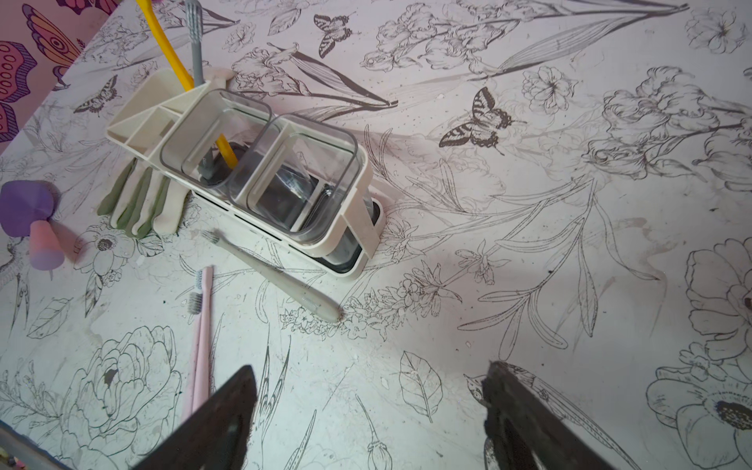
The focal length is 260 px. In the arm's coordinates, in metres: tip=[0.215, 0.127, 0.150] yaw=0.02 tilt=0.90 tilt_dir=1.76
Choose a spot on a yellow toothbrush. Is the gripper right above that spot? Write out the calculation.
Yellow toothbrush: pixel (162, 45)
Spot straight below the gripper: (405, 367)
Error right in the image ≈ -0.163 m
Error up in the image ≈ 0.208 m
Image right, in the arm's axes = (cos(yaw), sin(yaw)) = (cos(0.02), sin(0.02)) = (1.000, 0.020)
Image up, in the arm's axes = (-sin(yaw), cos(yaw)) = (-0.020, 1.000)
Move = error right × image right + error up × image up = -0.163 × (1.000, 0.020) + 0.208 × (-0.020, 1.000) = (-0.167, 0.205) m
Target = tip + move = (0.215, 0.127) + (-0.167, 0.205) = (0.048, 0.332) m
Distance to move = √((-0.167)² + 0.205²) = 0.264 m
Lined up (within 0.02 m)? 0.264 ≥ 0.02, so no
